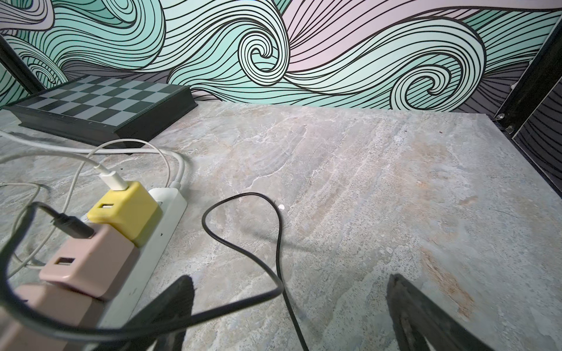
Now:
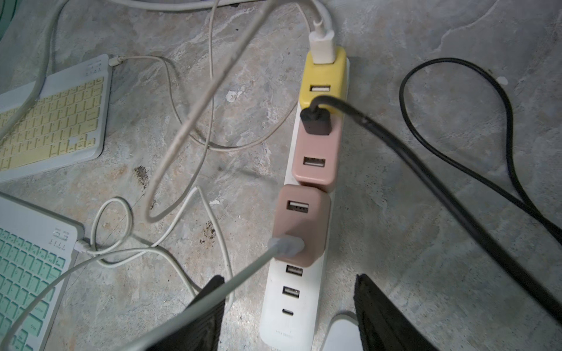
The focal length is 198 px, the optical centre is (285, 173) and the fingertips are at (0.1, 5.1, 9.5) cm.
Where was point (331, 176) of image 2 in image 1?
[72, 273]
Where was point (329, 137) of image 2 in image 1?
[90, 240]
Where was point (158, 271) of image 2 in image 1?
out of view
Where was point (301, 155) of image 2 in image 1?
[57, 256]
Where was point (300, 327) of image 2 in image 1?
out of view
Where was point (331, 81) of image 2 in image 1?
[115, 201]
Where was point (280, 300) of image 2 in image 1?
out of view
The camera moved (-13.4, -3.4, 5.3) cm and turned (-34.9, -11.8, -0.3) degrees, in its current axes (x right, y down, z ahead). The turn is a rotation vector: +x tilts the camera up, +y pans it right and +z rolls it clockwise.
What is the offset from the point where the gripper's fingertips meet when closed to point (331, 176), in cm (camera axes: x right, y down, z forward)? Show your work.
Same point in image 1: (72, 273)
Lens distortion: small
With the camera's turn undone = (72, 273) rotated by (34.9, 11.8, 0.3) degrees = (158, 139)
Shift in x = 158 − 331 = -173 px
Pixels from centre = 158 − 285 = -127 px
Depth = (focal length × move right − pixels from centre × move ahead) / shift = (198 × (-13.4) − (-127) × 5.3) / (-173) = (-2653.2 − (-673.1)) / (-173) = -1980.1 / (-173) = 11.4 cm
Right of the camera = (x − centre x) × depth / focal length = (331 − 285) × 11.4 / 198 = 2.6 cm
Down from the camera = (y − centre y) × depth / focal length = (176 − 173) × 11.4 / 198 = 0.2 cm
Offset = (right, down, depth) − fingertips = (2.6, 0.2, 11.4) − (0.1, 5.1, 9.5) = (2.5, -4.9, 1.9) cm
Between the fingers? no
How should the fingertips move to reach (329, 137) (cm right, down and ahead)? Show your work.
Same point in image 1: (90, 240)
Lens distortion: small
With the camera's turn undone = (90, 240) rotated by (34.9, 11.8, 0.3) degrees = (159, 114)
Shift in x = 159 − 329 = -170 px
Pixels from centre = 159 − 285 = -126 px
Depth = (focal length × move right − pixels from centre × move ahead) / shift = (198 × (-13.4) − (-126) × 5.3) / (-170) = (-2653.2 − (-667.8)) / (-170) = -1985.4 / (-170) = 11.7 cm
Right of the camera = (x − centre x) × depth / focal length = (329 − 285) × 11.7 / 198 = 2.6 cm
Down from the camera = (y − centre y) × depth / focal length = (137 − 173) × 11.7 / 198 = -2.1 cm
Offset = (right, down, depth) − fingertips = (2.6, -2.1, 11.7) − (0.1, 5.1, 9.5) = (2.5, -7.2, 2.2) cm
Between the fingers? no
